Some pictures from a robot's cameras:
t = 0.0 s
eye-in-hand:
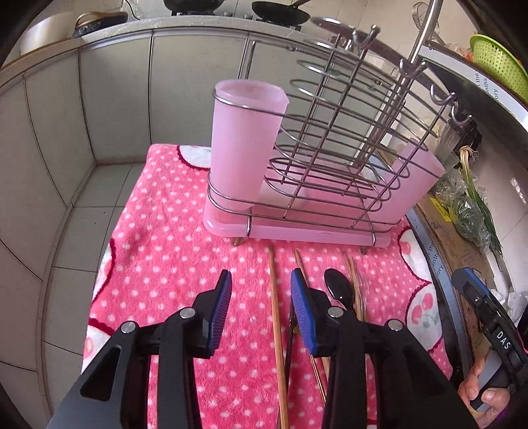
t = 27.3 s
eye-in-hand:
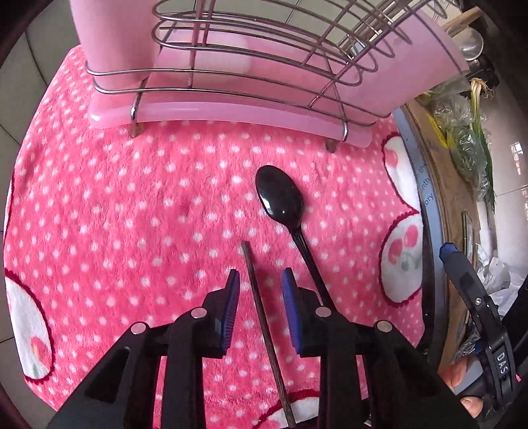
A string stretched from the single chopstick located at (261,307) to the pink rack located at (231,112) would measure 14.7 centimetres.
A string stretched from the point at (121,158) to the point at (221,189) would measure 9.0 centimetres.
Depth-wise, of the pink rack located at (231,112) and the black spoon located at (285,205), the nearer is the pink rack.
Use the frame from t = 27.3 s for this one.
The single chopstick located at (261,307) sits 14.5 centimetres from the camera.
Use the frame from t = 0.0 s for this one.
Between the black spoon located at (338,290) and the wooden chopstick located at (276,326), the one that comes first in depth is the wooden chopstick.
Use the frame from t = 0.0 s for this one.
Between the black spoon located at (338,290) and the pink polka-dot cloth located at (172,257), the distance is 20.0 centimetres.
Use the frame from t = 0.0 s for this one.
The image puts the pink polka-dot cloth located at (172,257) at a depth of 21.2 centimetres.
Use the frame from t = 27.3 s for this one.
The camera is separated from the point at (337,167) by 19.6 centimetres.
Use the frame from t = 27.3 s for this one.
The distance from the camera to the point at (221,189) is 15.5 centimetres.
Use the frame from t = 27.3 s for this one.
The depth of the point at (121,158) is 13.0 centimetres.
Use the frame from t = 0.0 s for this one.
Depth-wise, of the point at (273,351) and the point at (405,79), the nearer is the point at (273,351).
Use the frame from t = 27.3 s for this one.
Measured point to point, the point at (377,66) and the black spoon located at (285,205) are 13.8 centimetres apart.
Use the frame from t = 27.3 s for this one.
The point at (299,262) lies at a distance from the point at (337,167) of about 10.6 centimetres.
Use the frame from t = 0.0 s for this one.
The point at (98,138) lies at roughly 74.0 centimetres from the camera.
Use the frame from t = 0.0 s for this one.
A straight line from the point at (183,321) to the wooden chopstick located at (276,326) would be 13.9 centimetres long.
